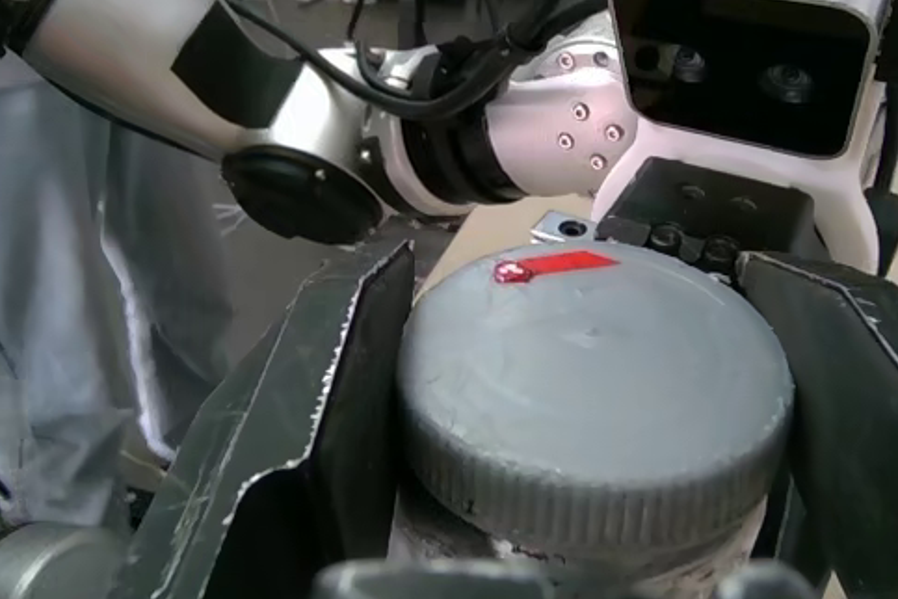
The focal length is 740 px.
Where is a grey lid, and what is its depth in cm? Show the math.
Position in the image: (590, 387)
Edges: (400, 396), (791, 396)
Apparent span = 791 - 400 = 391 px
Physical span: about 4.1 cm
Depth = focal length * physical span / apparent span = 740 * 4.1 / 391 = 7.8 cm
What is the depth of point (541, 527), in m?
0.069
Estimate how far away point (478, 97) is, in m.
0.240
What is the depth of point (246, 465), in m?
0.059
